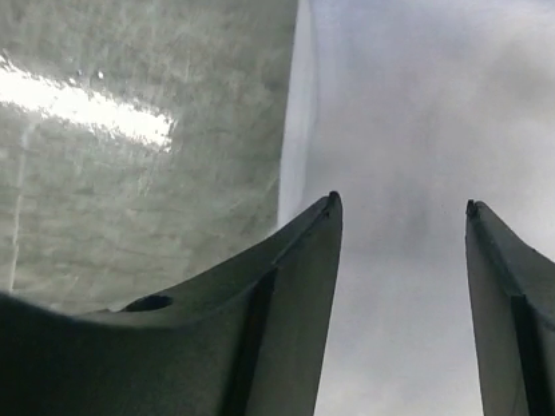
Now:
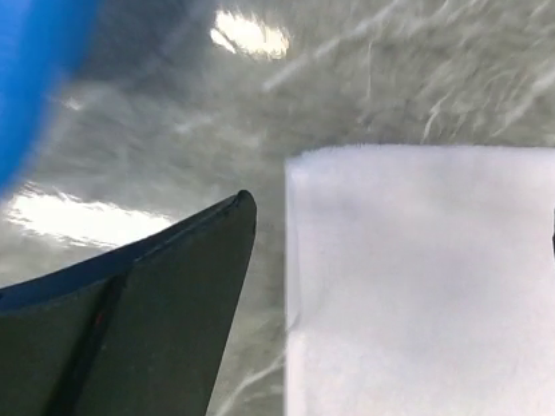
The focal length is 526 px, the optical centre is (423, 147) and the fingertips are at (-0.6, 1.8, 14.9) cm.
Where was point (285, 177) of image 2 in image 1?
[298, 7]
